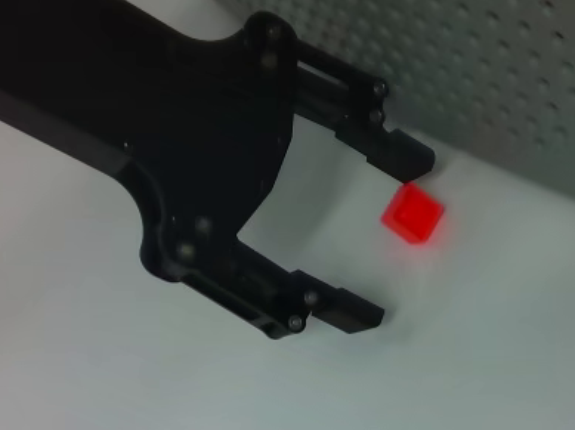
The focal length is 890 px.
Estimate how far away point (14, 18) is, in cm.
20.2
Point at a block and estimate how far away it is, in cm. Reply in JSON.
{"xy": [410, 213], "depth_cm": 31.6}
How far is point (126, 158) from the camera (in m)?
0.222
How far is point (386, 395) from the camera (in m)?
0.299
